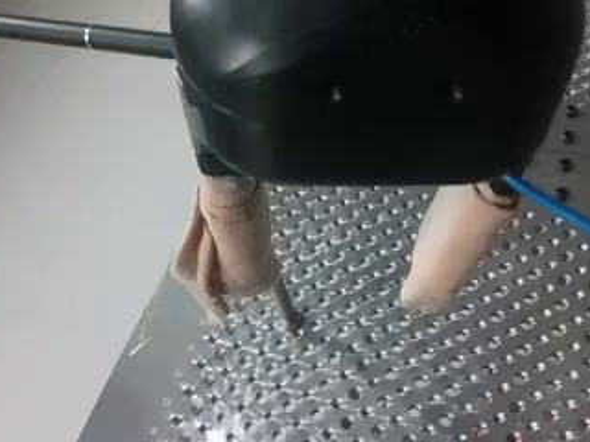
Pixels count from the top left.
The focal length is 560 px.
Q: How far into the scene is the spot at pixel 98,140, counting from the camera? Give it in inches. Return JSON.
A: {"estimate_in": 51.0}
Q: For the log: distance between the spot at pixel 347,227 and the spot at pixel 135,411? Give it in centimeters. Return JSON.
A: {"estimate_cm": 20.6}
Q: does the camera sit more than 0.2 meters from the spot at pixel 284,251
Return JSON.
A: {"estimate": true}
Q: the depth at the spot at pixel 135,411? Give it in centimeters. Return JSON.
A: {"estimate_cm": 38.3}
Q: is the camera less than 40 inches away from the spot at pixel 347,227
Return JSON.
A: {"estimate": true}
